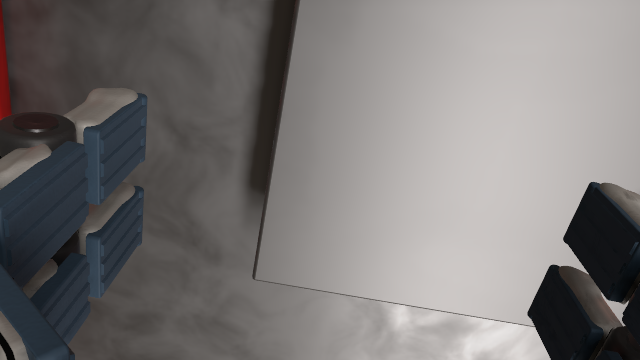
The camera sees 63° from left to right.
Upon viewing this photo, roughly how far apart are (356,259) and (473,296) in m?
0.096

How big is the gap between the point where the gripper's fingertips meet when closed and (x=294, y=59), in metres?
0.188

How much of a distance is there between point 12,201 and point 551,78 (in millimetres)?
308

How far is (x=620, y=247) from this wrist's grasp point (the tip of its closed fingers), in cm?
6.7

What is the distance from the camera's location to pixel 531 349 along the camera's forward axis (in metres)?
0.474

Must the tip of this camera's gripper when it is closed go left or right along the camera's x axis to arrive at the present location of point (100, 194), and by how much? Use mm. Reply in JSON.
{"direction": "left", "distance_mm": 60}

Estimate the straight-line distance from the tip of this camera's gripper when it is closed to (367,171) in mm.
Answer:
202

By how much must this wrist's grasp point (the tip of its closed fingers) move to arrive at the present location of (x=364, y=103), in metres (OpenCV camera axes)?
(0.019, -0.058, 0.179)

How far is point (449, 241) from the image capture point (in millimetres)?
373

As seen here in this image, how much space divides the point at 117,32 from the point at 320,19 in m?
0.155

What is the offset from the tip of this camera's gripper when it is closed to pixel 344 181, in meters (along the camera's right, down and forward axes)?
(0.007, -0.008, 0.204)

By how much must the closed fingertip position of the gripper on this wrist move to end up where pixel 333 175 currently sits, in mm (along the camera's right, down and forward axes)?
(0, -12, 202)

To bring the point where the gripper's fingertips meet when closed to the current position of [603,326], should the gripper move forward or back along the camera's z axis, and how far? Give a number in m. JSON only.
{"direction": "back", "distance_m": 0.019}

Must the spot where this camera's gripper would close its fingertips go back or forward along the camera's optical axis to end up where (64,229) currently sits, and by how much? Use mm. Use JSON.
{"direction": "back", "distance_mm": 46}

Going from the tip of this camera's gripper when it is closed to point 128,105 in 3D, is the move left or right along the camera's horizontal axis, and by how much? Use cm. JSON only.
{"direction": "left", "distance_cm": 5.7}

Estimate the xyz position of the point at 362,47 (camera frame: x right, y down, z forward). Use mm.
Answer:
(26, -80, 312)

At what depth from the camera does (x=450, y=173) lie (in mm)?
348

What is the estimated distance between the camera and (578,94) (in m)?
0.321

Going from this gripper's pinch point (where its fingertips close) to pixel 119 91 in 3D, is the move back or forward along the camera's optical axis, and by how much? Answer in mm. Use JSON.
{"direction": "back", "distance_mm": 19}

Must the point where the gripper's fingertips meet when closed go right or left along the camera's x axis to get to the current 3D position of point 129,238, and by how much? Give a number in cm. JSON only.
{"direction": "left", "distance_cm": 6.2}
